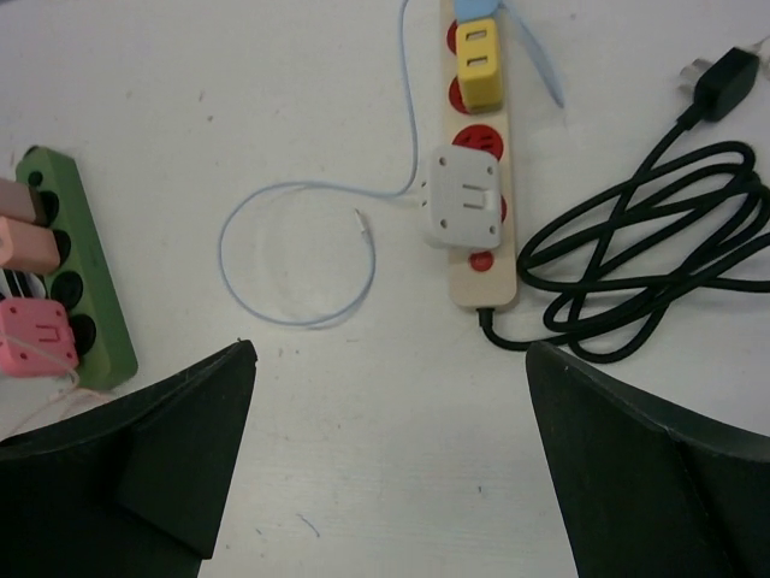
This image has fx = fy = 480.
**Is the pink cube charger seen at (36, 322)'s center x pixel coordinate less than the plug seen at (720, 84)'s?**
Yes.

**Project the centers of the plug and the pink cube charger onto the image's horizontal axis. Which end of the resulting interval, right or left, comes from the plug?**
Right.

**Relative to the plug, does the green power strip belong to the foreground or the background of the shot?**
The background.

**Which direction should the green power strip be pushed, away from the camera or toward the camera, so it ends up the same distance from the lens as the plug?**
Toward the camera.

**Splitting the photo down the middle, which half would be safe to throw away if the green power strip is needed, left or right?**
Right.

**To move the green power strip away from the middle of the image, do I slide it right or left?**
Left.

